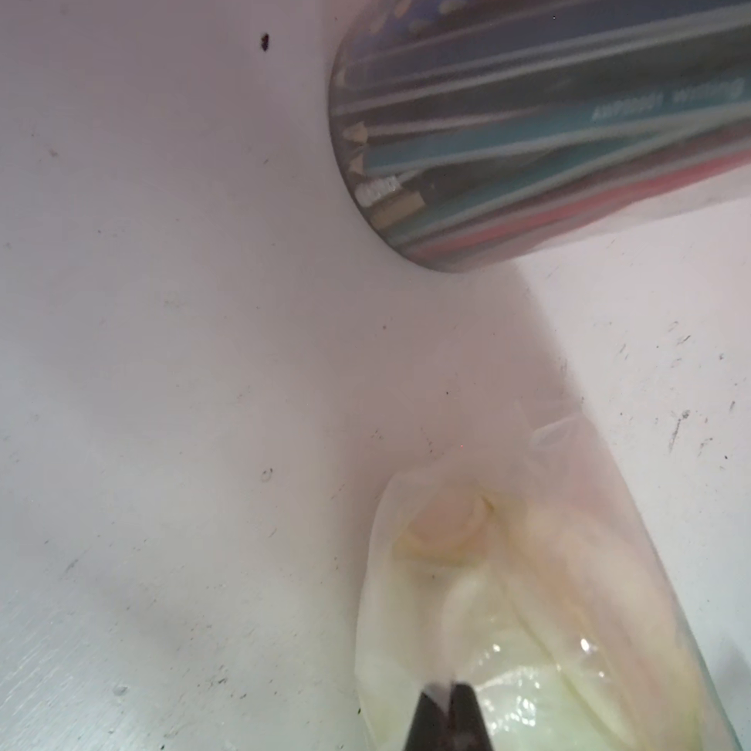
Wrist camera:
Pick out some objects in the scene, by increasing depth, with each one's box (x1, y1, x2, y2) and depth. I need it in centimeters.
1. pencil: [353, 153, 546, 208]; 14.6 cm
2. pencil: [340, 108, 536, 146]; 15.1 cm

